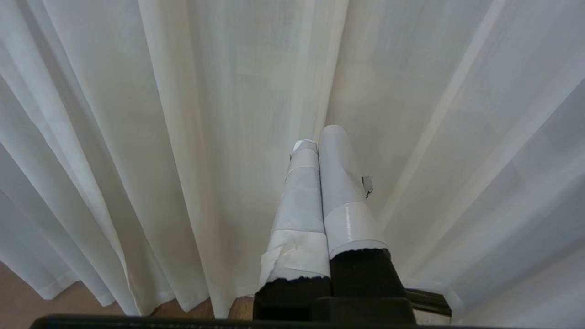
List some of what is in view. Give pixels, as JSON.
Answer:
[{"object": "wooden floor", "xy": [27, 297]}]

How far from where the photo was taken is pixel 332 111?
1.692 ft
